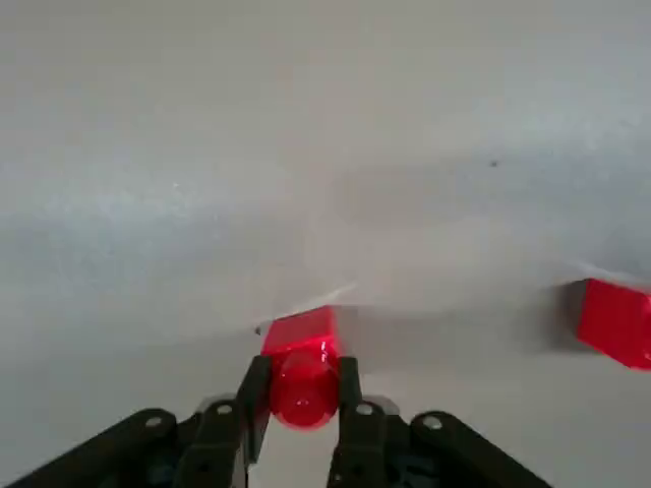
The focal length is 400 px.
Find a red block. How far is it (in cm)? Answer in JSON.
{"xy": [615, 314], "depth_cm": 16.5}
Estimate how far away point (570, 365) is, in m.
0.19
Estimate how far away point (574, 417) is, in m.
0.20
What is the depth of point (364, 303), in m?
0.20
